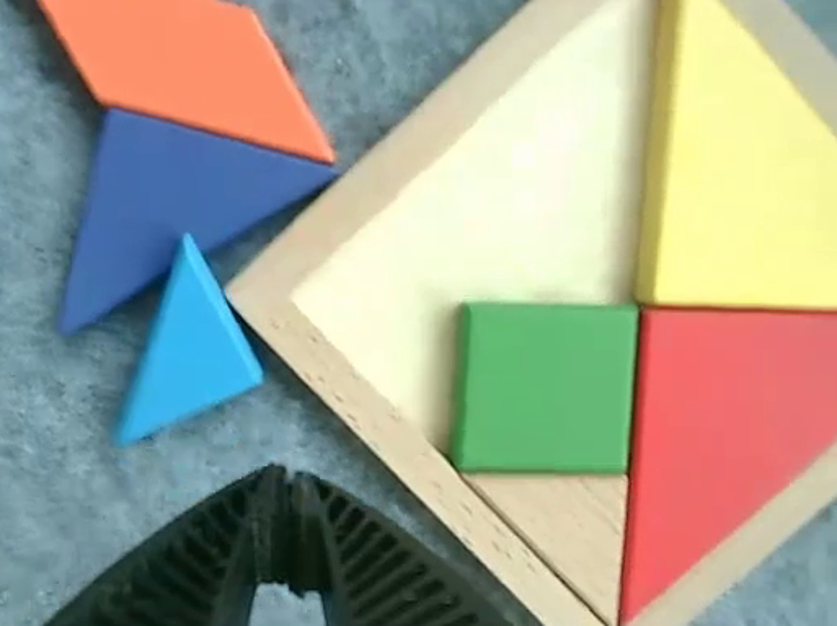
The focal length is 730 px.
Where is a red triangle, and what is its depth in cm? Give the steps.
Location: (728, 449)
Edges: (632, 461), (798, 474)
Span in the image = sqrt((798 - 632)^2 + (474 - 461)^2) = 167 px
Physical span: about 3.5 cm
Distance from the camera = focal length * physical span / span in the image = 730 * 3.5 / 167 = 15.3 cm
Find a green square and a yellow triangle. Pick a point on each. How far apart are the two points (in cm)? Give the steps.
Green square: pixel (547, 385), depth: about 15.0 cm
Yellow triangle: pixel (744, 154), depth: about 14.7 cm
Gap in the image plane: about 6.0 cm
Depth gap = 15.0 - 14.7 = 0.3 cm
Straight-line distance = sqrt(gap in the image plane^2 + depth gap^2) = sqrt(6.0^2 + 0.3^2) = 6.0 cm
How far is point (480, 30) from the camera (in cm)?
15.3
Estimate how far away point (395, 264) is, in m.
0.153
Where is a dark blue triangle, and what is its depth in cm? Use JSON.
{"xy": [165, 202], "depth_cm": 14.7}
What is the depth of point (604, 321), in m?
0.149
